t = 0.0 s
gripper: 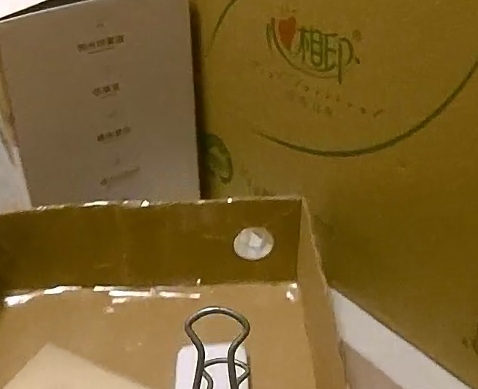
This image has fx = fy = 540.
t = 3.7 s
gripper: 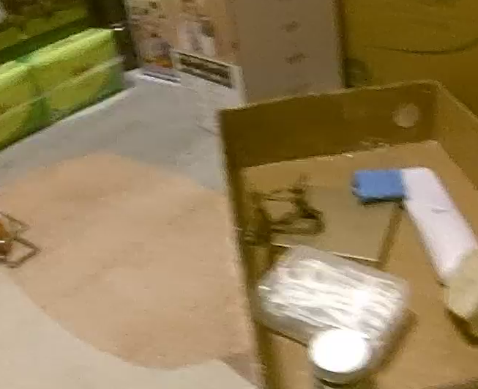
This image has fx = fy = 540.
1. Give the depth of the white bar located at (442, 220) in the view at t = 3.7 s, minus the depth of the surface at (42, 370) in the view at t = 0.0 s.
10.5 cm.
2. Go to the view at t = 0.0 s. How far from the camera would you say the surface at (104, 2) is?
32.7 cm.
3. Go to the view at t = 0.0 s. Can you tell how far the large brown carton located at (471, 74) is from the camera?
22.0 cm.
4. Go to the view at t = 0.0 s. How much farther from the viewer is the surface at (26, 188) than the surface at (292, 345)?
4.8 cm.
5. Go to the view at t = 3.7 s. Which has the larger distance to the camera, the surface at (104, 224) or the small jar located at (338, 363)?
The surface at (104, 224).
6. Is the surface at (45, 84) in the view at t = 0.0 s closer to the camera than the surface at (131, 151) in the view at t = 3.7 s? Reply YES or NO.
YES.
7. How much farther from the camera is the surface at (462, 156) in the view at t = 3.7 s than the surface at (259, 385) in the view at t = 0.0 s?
18.0 cm.
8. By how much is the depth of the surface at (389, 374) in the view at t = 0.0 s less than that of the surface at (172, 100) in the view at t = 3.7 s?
42.4 cm.
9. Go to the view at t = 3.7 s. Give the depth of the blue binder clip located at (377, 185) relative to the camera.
43.0 cm.
